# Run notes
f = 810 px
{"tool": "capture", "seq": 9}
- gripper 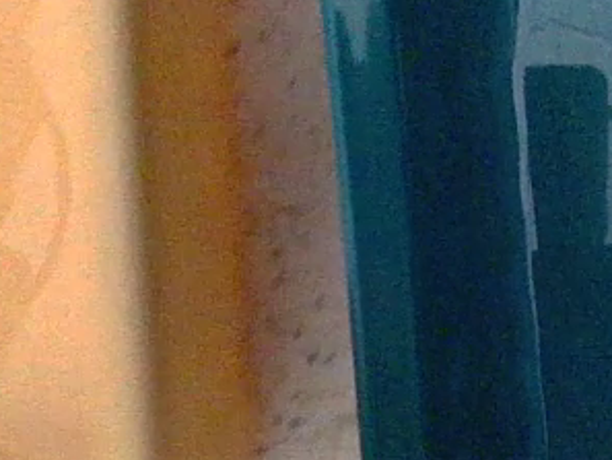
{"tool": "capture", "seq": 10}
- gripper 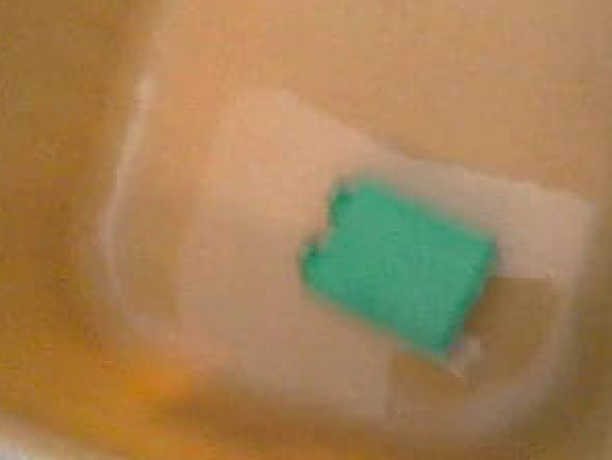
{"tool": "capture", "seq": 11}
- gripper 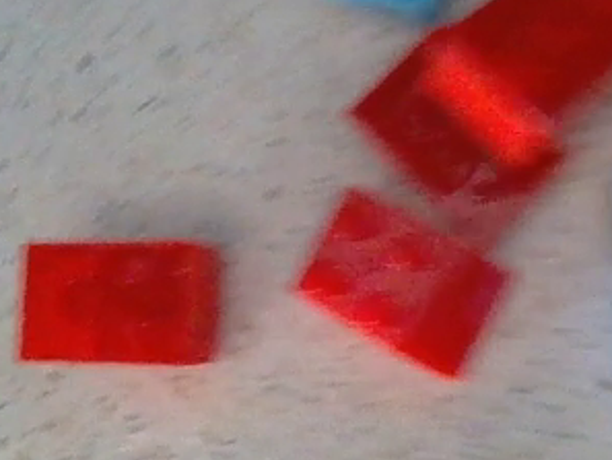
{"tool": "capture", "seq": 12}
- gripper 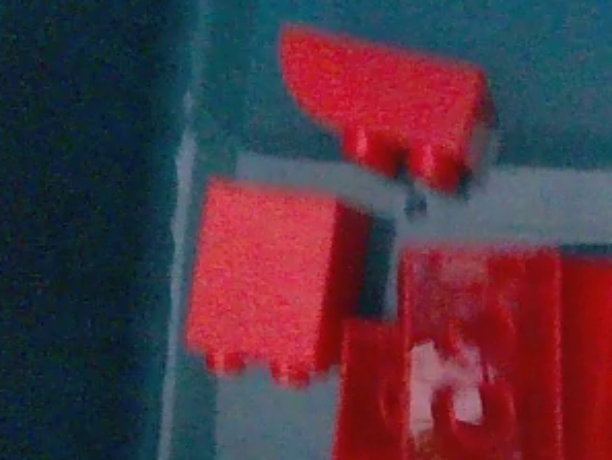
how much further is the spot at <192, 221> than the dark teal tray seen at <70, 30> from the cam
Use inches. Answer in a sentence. I'd say 1.3 in.
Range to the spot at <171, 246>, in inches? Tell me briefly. 8.8 in.
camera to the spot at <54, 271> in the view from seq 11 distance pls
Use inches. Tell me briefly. Looks like 8.6 in.
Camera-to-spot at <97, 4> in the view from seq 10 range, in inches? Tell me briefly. Roughly 8.4 in from the viewpoint.
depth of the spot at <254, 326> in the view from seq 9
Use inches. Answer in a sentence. That's 5.9 in.
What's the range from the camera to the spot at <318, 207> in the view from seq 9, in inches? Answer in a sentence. That's 5.7 in.
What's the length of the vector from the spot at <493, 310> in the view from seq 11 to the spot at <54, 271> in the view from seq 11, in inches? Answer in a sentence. It comes to 4.5 in.
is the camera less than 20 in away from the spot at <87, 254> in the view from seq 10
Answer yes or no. Yes
